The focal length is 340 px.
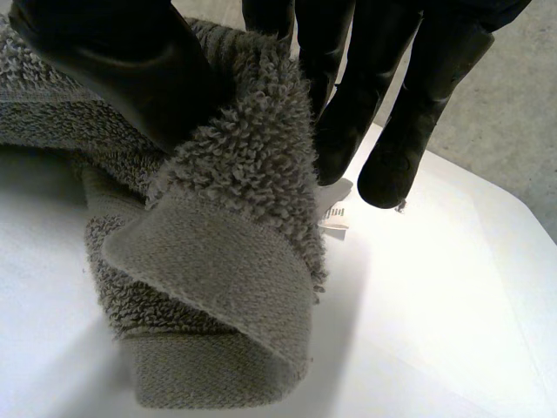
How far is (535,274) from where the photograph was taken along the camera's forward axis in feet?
1.16

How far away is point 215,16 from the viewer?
2.230ft

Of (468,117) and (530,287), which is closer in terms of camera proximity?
(530,287)

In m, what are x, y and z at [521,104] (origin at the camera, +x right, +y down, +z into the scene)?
(0.407, -0.169, 0.561)

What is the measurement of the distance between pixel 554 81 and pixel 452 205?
0.30 m

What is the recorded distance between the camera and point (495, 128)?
0.59 metres

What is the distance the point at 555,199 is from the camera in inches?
23.44

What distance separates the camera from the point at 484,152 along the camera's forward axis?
60.7cm

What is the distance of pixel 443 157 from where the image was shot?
63.2 cm

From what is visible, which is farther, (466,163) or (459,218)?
(466,163)

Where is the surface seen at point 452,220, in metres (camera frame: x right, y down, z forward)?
(0.207, 0.017, 0.398)

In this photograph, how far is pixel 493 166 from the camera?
61.0 centimetres

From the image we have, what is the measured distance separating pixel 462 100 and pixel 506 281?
386 mm

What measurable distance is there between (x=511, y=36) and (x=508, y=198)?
25.9 cm

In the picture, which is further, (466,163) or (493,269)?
(466,163)

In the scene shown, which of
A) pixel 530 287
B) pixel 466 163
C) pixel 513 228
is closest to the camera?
pixel 530 287

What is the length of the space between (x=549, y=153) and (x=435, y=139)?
18.0 centimetres

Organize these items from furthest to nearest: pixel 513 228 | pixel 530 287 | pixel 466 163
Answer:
1. pixel 466 163
2. pixel 513 228
3. pixel 530 287

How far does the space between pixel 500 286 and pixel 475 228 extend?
108mm

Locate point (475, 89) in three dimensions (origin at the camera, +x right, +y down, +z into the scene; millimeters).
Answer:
(339, -198, 575)

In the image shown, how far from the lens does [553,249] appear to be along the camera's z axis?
1.430 ft

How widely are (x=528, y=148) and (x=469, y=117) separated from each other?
0.11 meters

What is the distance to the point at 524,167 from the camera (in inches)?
23.38
